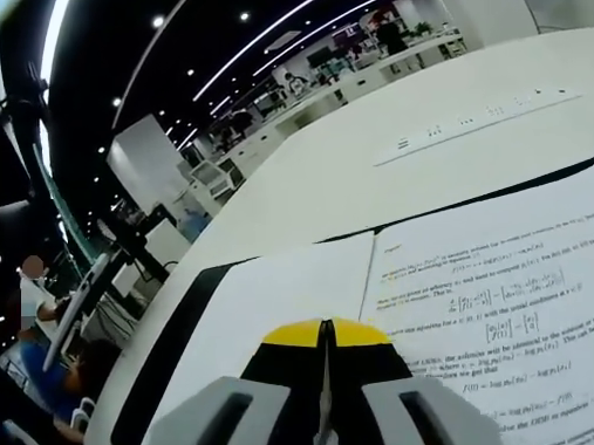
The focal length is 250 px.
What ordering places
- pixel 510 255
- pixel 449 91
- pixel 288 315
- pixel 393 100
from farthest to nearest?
pixel 393 100 → pixel 449 91 → pixel 288 315 → pixel 510 255

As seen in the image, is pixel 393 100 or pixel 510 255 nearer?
pixel 510 255

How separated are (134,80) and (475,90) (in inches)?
155.49

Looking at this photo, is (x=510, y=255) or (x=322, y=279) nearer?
(x=510, y=255)

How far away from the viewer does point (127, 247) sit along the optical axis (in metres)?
0.43

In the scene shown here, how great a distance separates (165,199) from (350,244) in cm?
448.9

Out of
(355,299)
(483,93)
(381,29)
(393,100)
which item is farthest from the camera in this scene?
(381,29)

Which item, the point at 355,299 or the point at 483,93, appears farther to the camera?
the point at 483,93

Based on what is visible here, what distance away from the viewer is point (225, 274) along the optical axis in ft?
0.98

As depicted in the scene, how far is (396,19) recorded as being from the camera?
13.634 feet

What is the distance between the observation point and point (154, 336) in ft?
0.96

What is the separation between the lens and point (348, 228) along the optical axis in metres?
0.21

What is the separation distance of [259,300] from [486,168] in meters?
0.22

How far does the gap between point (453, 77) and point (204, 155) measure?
18.691 ft

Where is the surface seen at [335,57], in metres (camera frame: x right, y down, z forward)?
(0.743, -3.496, 4.374)

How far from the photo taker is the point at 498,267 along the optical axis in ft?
0.28

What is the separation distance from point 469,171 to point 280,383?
197 millimetres

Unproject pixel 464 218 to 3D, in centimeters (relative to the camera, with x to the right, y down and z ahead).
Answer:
(9.8, -0.2, 12.2)

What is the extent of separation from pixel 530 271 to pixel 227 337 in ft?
0.70

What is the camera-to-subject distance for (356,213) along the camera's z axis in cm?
22.2

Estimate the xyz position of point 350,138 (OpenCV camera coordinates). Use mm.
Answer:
(97, -153, 426)

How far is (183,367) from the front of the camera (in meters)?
0.19

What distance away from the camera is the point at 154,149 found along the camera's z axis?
400.4 centimetres
